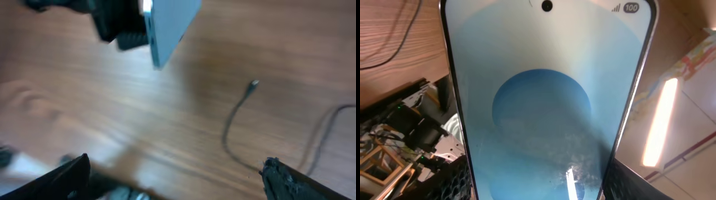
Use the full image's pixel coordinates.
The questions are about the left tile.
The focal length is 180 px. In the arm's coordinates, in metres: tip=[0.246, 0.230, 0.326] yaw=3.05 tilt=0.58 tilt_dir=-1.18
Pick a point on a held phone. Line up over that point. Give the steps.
Held phone: pixel (166, 25)
Where the gripper would land: (219, 126)
Error right in the image ~ -0.026 m
Error up in the image ~ 0.106 m
Image right, in the arm's axes = (cos(yaw), sin(yaw)) = (cos(3.05), sin(3.05)) = (-0.996, 0.091)
Image up, in the arm's axes = (-sin(yaw), cos(yaw)) = (-0.091, -0.996)
Move = error right * image right + error up * image up = -0.026 * (-0.996, 0.091) + 0.106 * (-0.091, -0.996) = (0.016, -0.108) m
New position = tip + move = (0.246, 0.230) + (0.016, -0.108) = (0.262, 0.122) m
Length of the move = sqrt(0.016**2 + (-0.108)**2) = 0.109 m
Lined up to begin with (within 0.02 m)? 0.109 >= 0.02, so no
